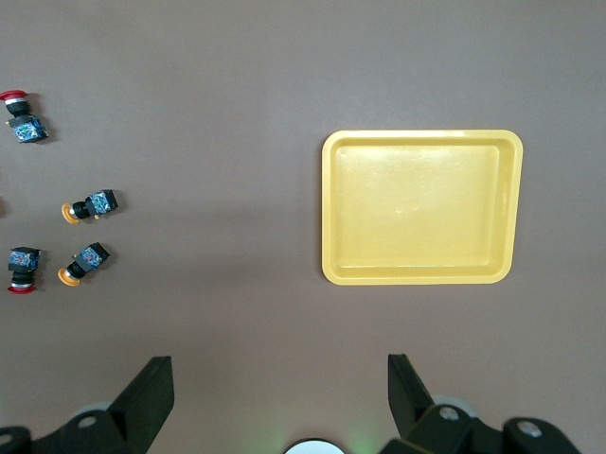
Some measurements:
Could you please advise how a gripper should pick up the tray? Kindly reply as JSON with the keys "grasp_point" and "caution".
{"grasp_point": "the raised rim along one edge", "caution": "grip gently and keep it level while lifting"}
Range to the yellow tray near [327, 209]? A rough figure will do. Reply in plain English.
The depth of the yellow tray near [327, 209] is 620 mm.
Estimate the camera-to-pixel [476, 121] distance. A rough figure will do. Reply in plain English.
Pixel [476, 121] appears at a camera distance of 619 mm.
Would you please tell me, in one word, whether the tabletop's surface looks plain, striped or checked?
Plain
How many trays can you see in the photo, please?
Just one tray
